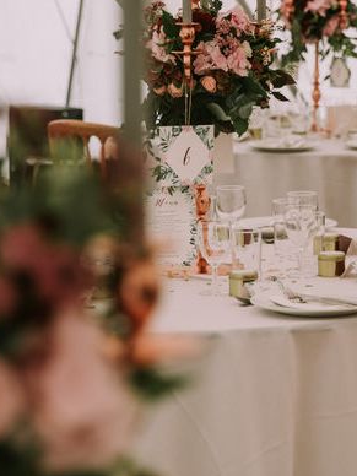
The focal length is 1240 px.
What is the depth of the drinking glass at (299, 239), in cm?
260.4
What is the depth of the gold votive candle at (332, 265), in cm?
262.3
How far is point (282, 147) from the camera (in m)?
5.359
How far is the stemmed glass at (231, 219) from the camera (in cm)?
248.8
